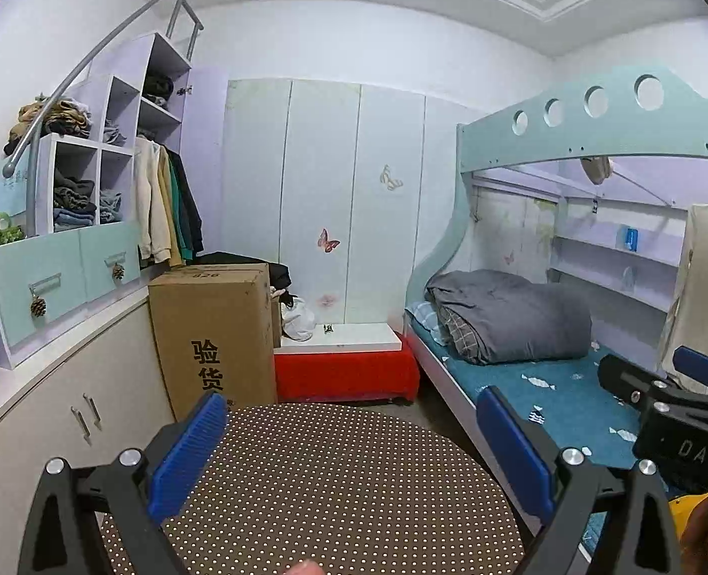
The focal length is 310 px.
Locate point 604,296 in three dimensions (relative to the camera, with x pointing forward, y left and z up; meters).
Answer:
(1.460, -1.567, -0.030)

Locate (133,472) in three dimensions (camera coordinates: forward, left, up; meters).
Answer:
(0.057, 0.061, -0.050)

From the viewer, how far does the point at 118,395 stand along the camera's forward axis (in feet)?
2.387

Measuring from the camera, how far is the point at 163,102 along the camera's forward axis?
1157 millimetres

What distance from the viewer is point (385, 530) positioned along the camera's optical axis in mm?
299

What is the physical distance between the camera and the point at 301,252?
169.0 cm

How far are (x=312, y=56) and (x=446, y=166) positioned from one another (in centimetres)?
107.5

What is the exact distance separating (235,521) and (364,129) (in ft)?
5.961

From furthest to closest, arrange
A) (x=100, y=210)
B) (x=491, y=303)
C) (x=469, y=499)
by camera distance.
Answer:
(x=491, y=303)
(x=100, y=210)
(x=469, y=499)

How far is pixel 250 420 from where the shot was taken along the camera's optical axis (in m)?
0.505

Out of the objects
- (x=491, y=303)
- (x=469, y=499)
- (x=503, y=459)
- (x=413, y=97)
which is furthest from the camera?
(x=413, y=97)

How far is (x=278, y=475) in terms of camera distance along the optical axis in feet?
1.259

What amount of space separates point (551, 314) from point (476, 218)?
0.800 meters

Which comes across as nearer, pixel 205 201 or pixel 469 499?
pixel 469 499

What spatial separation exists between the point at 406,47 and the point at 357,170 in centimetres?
96.7

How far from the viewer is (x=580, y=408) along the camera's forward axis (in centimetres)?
88.7

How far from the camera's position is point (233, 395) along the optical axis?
1.106m

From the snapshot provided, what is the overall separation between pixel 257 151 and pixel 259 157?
35mm

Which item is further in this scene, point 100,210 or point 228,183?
point 228,183

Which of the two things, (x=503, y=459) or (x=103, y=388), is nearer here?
(x=503, y=459)

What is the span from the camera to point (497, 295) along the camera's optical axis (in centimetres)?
147.8

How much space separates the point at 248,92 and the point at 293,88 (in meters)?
0.257

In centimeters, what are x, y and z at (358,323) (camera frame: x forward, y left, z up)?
(183.5, -2.7, -21.7)
